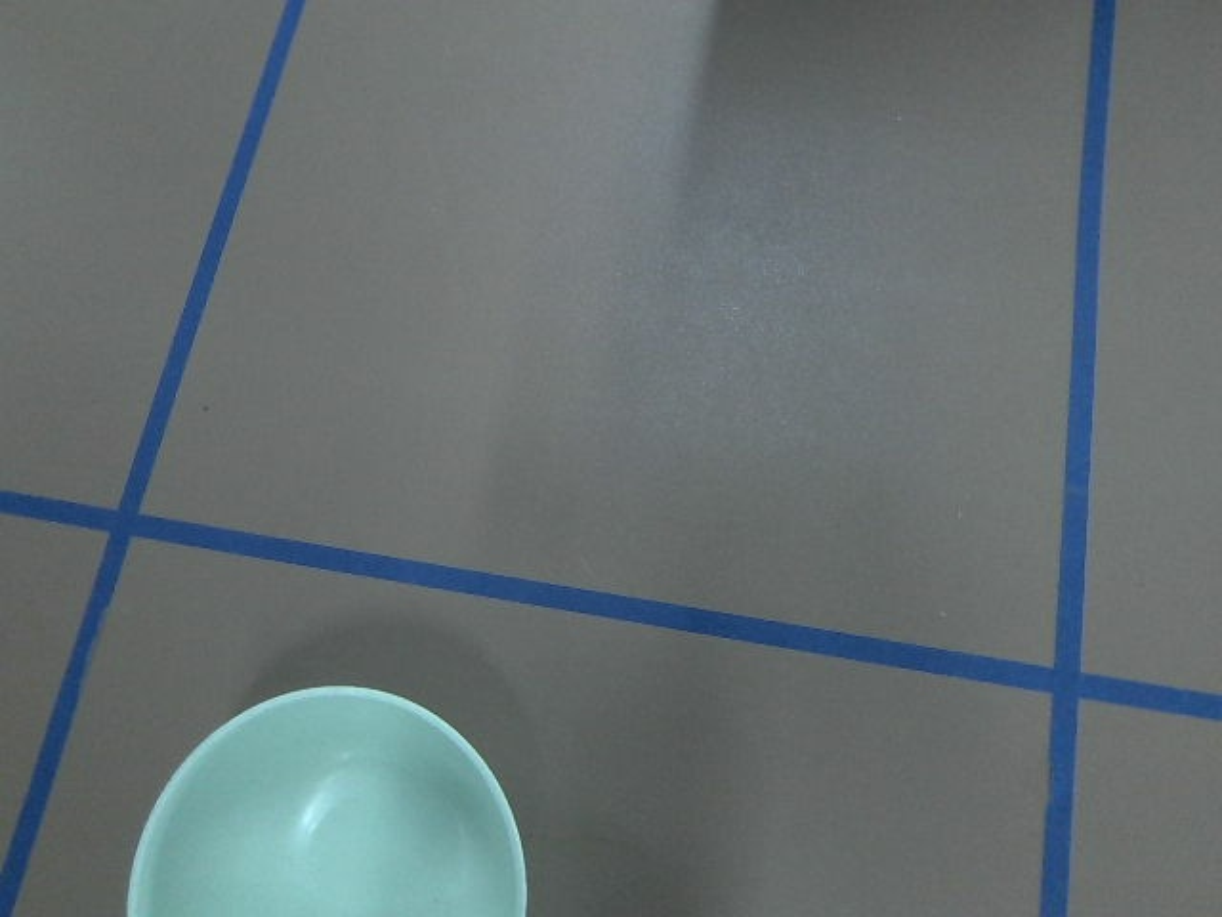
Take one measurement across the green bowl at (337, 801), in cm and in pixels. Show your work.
Actual size ~ 12.4 cm
Opposite edges: (157, 802), (506, 802)
Size in pixels = 506 - 157 = 349 px
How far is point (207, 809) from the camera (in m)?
0.323
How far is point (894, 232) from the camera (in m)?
0.399
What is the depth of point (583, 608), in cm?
36.7
